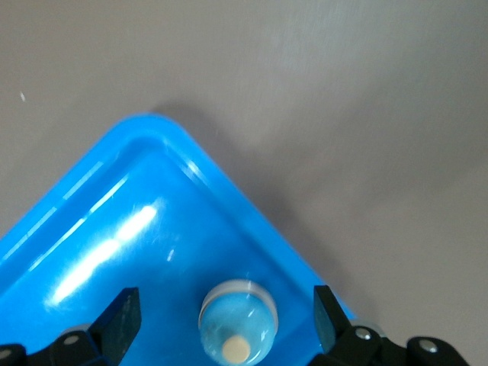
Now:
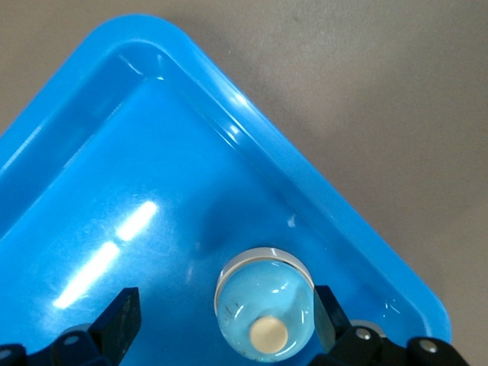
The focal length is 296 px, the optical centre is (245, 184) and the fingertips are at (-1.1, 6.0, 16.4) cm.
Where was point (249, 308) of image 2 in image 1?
[223, 329]
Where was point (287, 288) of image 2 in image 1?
[252, 316]
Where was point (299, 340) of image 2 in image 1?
[259, 354]
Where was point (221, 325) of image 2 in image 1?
[203, 339]
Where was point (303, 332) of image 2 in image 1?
[262, 348]
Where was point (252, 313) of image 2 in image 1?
[225, 333]
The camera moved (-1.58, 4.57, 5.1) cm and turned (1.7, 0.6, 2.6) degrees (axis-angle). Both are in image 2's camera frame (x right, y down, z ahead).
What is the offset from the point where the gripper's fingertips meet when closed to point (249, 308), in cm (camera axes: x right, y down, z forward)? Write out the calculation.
Same point in image 1: (223, 329)
Lens distortion: small
With the camera's turn undone = (223, 329) rotated by (-1.7, -0.6, -2.6) degrees = (226, 341)
Shift in y = 341 - 308 = 33 px
Pixels from centre = 341 - 184 = 157 px
Depth = (focal length · move down - pixels from centre · move ahead) / shift = (296 · 4.57 - 157 · 5.1) / 33 = (1352.72 - 800.7) / 33 = 552.02 / 33 = 16.7 cm
Right of the camera = (x - centre x) · depth / focal length = (249 - 245) · 16.7 / 296 = 0.2 cm
Down from the camera = (y - centre y) · depth / focal length = (308 - 184) · 16.7 / 296 = 7.0 cm
Offset = (right, down, depth) - fingertips = (0.2, 7.0, 16.7) - (-1.1, 6.0, 16.4) = (1.3, 1.0, 0.3) cm
If I closed now, would that point be between the fingertips? maybe
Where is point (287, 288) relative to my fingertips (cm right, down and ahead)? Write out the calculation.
Same point in image 1: (252, 316)
Lens distortion: small
With the camera's turn undone = (252, 316) rotated by (-1.7, -0.6, -2.6) degrees = (255, 326)
Shift in y = 326 - 288 = 38 px
Pixels from centre = 326 - 184 = 142 px
Depth = (focal length · move down - pixels from centre · move ahead) / shift = (296 · 4.57 - 142 · 5.1) / 38 = (1352.72 - 724.2) / 38 = 628.52 / 38 = 16.5 cm
Right of the camera = (x - centre x) · depth / focal length = (287 - 245) · 16.5 / 296 = 2.3 cm
Down from the camera = (y - centre y) · depth / focal length = (288 - 184) · 16.5 / 296 = 5.8 cm
Offset = (right, down, depth) - fingertips = (2.3, 5.8, 16.5) - (-1.1, 6.0, 16.4) = (3.4, -0.2, 0.1) cm
If I closed now, would that point be between the fingertips? maybe
